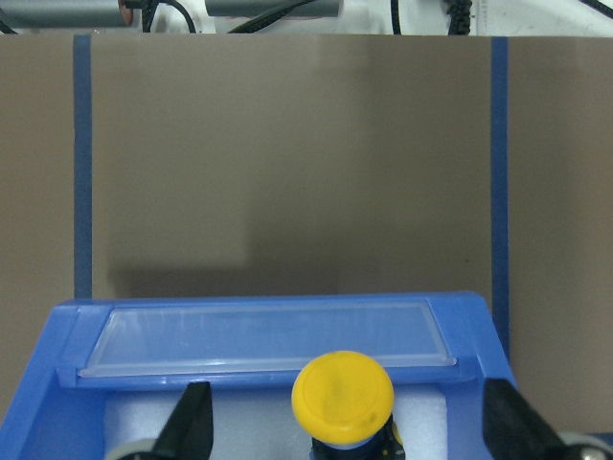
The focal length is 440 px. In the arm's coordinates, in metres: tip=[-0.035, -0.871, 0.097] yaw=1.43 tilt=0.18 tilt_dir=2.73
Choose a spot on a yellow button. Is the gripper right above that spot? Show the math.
Yellow button: at (343, 390)
Going straight down, the gripper lands at: (341, 385)
Error right in the picture ~ 0.001 m
Error up in the picture ~ -0.002 m
Picture right, in the arm's axes = (cos(yaw), sin(yaw)) = (cos(1.43), sin(1.43)) = (0.140, 0.990)
Picture up, in the arm's axes = (-sin(yaw), cos(yaw)) = (-0.990, 0.140)
Move = error right * picture right + error up * picture up = 0.001 * (0.140, 0.990) + (-0.002) * (-0.990, 0.140) = (0.002, 0.001) m
Target = tip + move = (-0.035, -0.871) + (0.002, 0.001) = (-0.033, -0.870) m
Distance to move = sqrt(0.002**2 + 0.001**2) = 0.002 m
Lined up (within 0.02 m)? 0.002 < 0.02, so yes
